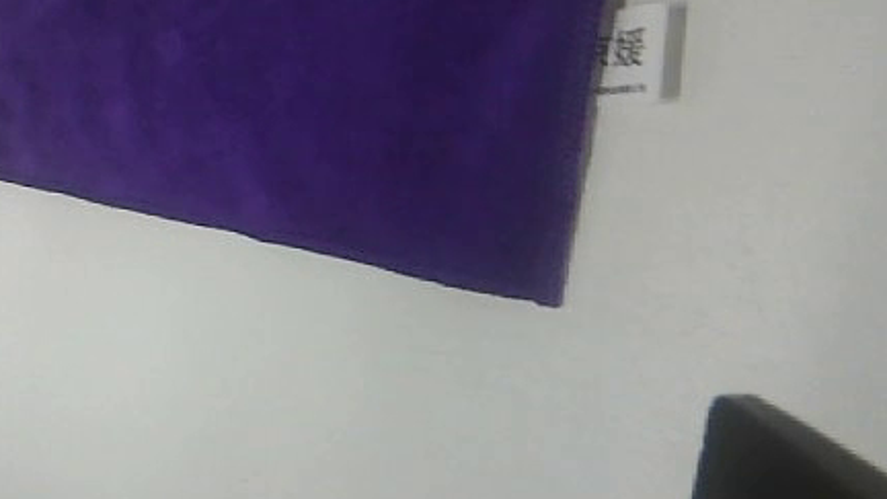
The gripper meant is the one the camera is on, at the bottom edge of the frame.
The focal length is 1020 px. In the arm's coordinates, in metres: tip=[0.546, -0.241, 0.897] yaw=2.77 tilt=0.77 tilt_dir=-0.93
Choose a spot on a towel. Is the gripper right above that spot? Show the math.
Towel: pixel (296, 1)
Where the gripper would land: (731, 350)
Error right in the picture ≈ -0.136 m
Error up in the picture ≈ 0.103 m
Picture right, in the arm's axes = (cos(yaw), sin(yaw)) = (cos(2.77), sin(2.77)) = (-0.932, 0.363)
Picture up, in the arm's axes = (-sin(yaw), cos(yaw)) = (-0.363, -0.932)
Move = error right × picture right + error up × picture up = -0.136 × (-0.932, 0.363) + 0.103 × (-0.363, -0.932) = (0.089, -0.145) m
New position = tip + move = (0.546, -0.241) + (0.089, -0.145) = (0.635, -0.386) m
Distance to move = √(0.089² + (-0.145)²) = 0.170 m
Lined up (within 0.02 m)? 0.170 ≥ 0.02, so no
